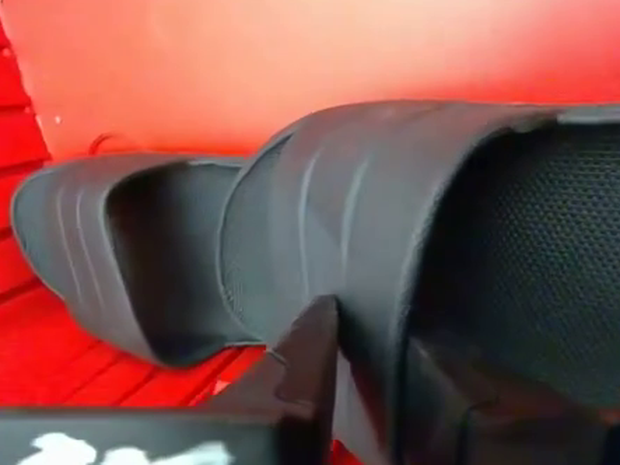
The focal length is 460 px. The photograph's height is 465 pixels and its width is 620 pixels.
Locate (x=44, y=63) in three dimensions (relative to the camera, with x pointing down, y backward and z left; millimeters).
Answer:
(-90, -240, 141)

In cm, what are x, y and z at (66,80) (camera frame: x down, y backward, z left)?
(-8.0, -23.7, 12.8)

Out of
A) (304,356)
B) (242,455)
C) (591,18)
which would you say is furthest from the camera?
(591,18)

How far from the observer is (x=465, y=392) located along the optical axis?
0.06 meters

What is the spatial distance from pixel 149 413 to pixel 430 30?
0.511 ft

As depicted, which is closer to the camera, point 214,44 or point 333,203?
point 333,203

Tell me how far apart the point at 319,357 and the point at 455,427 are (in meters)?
0.02

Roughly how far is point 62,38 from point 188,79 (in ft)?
0.26

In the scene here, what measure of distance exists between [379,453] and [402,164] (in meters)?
0.06

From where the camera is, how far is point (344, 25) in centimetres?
16.7

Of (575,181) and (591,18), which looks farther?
(591,18)

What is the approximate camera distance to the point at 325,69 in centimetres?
17.6

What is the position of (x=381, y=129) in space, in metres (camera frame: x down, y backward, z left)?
(-0.023, -0.100, -0.016)

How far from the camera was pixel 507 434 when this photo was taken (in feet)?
0.16

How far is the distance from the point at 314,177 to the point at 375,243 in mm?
31

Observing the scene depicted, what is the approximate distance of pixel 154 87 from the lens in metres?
0.22

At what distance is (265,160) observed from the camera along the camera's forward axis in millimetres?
150

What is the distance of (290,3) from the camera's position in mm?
174

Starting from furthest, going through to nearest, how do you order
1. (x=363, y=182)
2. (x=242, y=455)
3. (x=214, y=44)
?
(x=214, y=44)
(x=363, y=182)
(x=242, y=455)

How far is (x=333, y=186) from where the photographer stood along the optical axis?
104mm

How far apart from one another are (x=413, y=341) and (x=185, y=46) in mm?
174

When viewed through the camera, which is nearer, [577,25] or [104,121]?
[577,25]

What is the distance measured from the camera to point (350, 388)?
100 mm
